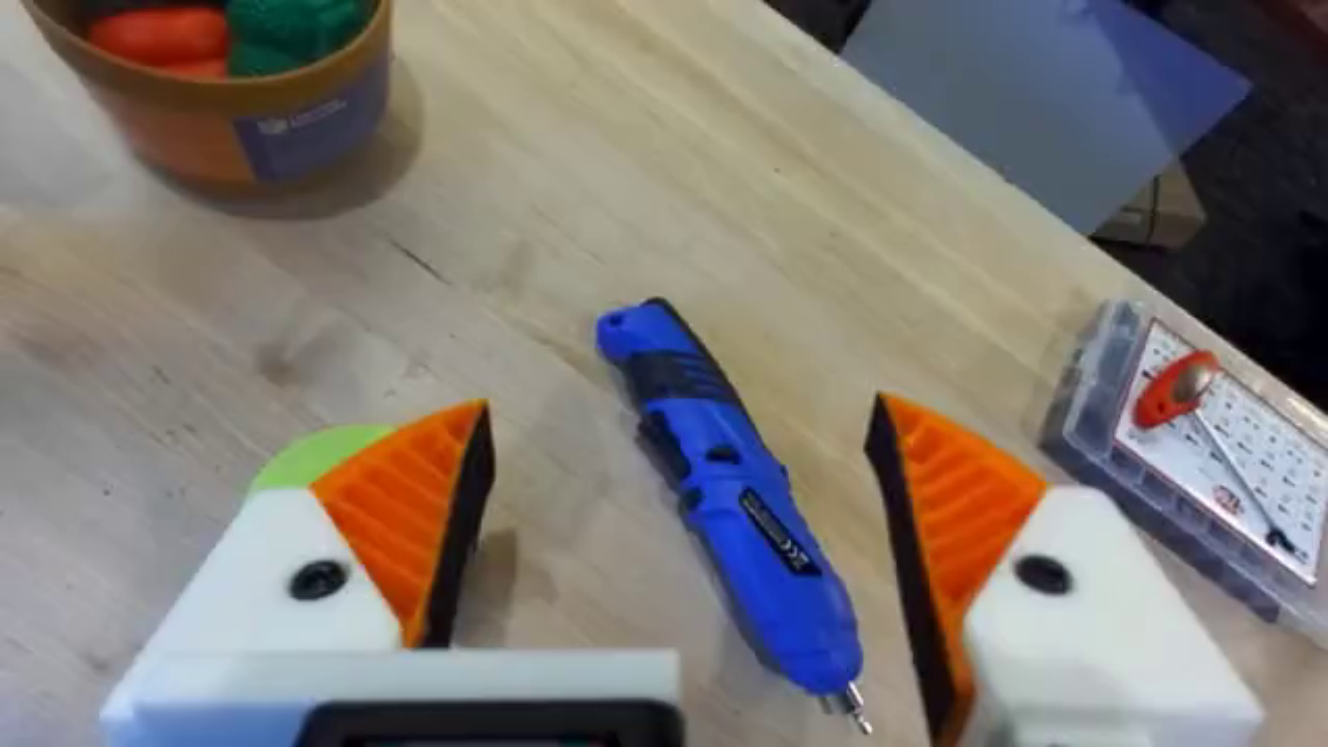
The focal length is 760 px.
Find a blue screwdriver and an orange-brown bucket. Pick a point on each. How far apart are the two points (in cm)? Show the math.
Blue screwdriver: pixel (727, 476), depth ≈ 35.5 cm
Orange-brown bucket: pixel (241, 133), depth ≈ 31.6 cm
Offset across the image ≈ 25.3 cm
Depth offset = 35.5 - 31.6 = 3.9 cm
Total distance = √(offset across the image² + depth offset²) = √(25.3² + 3.9²) = 25.6 cm
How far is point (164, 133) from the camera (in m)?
0.314
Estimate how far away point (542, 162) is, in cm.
43.6
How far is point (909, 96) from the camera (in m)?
1.458
